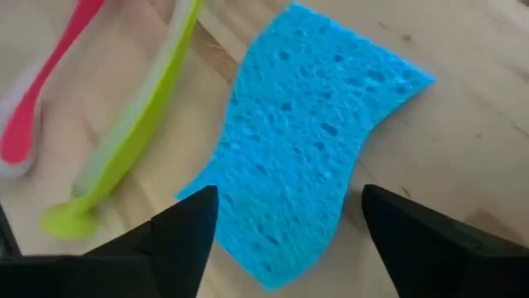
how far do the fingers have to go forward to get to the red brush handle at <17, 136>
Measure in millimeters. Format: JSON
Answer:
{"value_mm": 79}
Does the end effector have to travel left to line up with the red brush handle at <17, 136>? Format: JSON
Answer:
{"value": true}
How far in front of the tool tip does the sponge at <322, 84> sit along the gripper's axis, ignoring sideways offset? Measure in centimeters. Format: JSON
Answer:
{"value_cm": 0.9}
